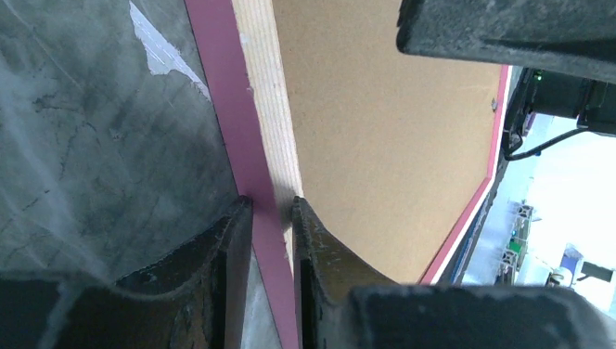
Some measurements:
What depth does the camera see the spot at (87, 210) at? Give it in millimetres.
105 millimetres
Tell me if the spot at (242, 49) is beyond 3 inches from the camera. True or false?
true
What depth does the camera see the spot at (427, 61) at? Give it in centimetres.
24.5 centimetres
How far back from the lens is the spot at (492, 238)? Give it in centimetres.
70.1 centimetres
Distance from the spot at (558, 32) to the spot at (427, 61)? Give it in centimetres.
18.6 centimetres
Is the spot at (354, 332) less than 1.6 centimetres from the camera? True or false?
false
